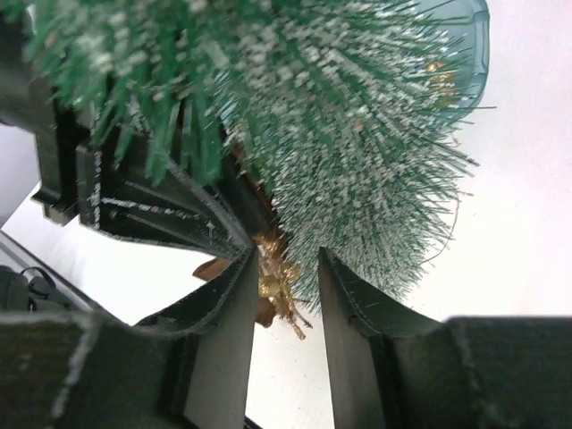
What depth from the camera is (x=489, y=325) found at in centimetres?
3.3

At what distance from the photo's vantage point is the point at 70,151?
0.151 meters

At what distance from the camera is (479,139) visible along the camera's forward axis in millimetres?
438

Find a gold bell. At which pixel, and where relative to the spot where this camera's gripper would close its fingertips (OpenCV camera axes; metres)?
(273, 278), offset (-0.009, 0.022, 0.072)

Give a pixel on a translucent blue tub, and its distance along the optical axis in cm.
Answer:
[469, 45], 42.6 cm

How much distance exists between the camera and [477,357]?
0.031 metres

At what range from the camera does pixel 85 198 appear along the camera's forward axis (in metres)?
0.163

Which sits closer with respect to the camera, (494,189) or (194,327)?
(194,327)

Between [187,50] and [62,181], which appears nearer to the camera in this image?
[187,50]

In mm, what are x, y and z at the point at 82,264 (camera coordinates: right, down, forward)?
(-315, 71, 527)

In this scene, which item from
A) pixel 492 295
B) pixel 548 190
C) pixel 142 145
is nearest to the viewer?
pixel 142 145

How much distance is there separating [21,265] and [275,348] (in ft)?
1.459

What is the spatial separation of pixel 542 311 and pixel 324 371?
0.745ft

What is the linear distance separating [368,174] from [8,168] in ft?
2.369

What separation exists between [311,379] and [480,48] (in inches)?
16.51

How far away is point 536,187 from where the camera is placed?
1.292ft

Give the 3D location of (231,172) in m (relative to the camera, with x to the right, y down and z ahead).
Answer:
(-0.032, -0.024, 0.188)

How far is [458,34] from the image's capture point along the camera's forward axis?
46.0 cm

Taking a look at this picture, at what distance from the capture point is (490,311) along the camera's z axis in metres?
0.355
